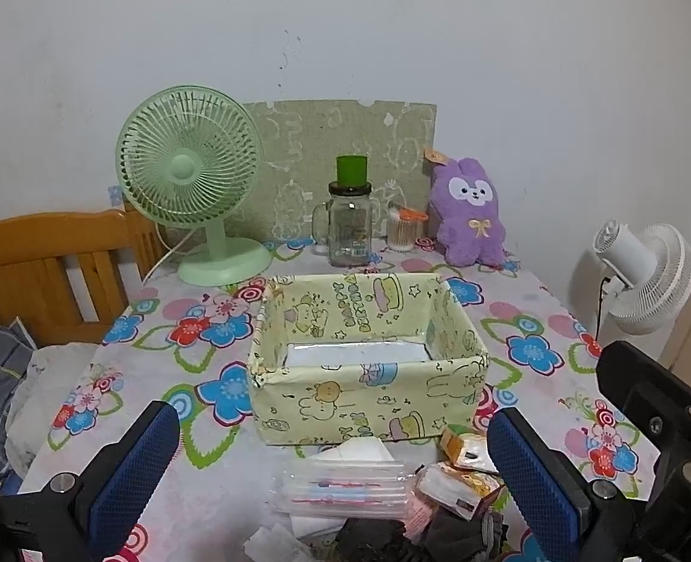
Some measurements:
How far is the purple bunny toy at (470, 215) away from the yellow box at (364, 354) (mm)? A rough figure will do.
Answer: 361
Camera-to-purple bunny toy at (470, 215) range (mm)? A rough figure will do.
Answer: 635
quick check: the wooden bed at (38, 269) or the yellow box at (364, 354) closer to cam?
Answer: yellow box
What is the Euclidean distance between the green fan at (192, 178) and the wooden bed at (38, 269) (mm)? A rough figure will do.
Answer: 589
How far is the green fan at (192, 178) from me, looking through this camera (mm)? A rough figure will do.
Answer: 459
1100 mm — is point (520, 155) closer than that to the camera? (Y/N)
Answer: Y
